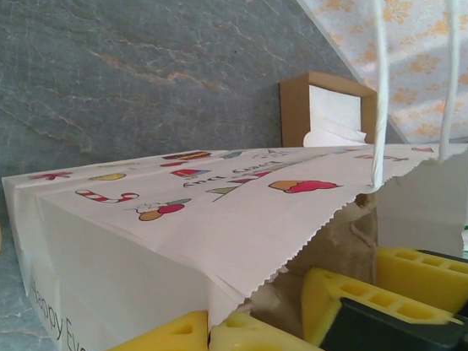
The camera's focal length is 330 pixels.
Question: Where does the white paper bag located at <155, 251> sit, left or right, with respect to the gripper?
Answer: Left, no doubt.

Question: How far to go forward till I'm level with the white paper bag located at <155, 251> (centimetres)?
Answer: Roughly 1.7cm ahead of the tips.

